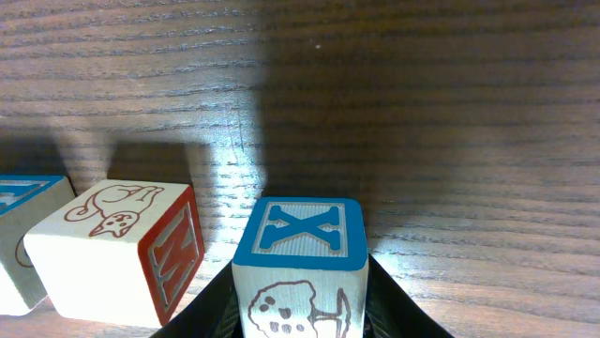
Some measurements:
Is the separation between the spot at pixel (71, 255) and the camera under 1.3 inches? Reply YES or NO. NO
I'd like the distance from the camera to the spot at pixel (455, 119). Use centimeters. approx. 7.7 centimeters
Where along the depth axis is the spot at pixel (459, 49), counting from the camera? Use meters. approx. 0.070 meters
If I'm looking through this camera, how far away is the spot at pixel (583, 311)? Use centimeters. approx. 9.7 centimeters
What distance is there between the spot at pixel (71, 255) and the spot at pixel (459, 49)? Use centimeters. approx. 10.4 centimeters
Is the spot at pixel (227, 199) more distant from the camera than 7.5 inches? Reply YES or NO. NO
